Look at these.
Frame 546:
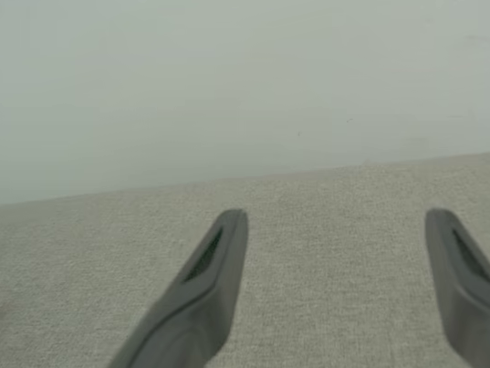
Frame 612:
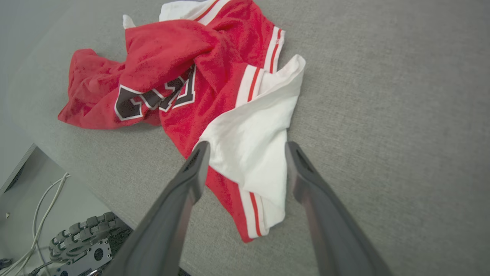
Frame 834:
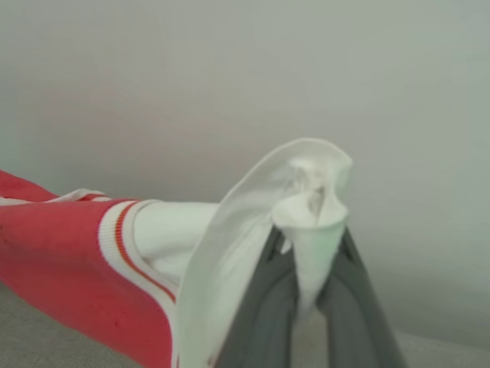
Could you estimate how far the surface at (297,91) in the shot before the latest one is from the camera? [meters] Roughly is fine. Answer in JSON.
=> {"value_m": 0.18}
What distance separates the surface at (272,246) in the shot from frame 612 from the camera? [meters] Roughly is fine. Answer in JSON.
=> {"value_m": 0.16}
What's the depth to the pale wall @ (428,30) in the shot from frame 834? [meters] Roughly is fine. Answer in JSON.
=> {"value_m": 0.25}
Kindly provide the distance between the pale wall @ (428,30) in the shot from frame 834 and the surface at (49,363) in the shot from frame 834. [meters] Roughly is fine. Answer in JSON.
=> {"value_m": 0.34}
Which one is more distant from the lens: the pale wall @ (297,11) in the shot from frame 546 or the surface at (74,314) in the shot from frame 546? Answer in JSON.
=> {"value": "pale wall @ (297,11) in the shot from frame 546"}
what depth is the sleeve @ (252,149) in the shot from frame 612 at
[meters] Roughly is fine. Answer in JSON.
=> {"value_m": 0.16}
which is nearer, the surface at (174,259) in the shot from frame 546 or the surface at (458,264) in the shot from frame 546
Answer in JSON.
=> {"value": "surface at (458,264) in the shot from frame 546"}
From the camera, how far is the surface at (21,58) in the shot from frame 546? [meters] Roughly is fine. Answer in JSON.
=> {"value_m": 0.64}
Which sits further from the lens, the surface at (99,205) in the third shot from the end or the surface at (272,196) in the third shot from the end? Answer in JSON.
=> {"value": "surface at (99,205) in the third shot from the end"}
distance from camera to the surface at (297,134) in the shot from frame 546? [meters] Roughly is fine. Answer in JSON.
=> {"value_m": 0.61}
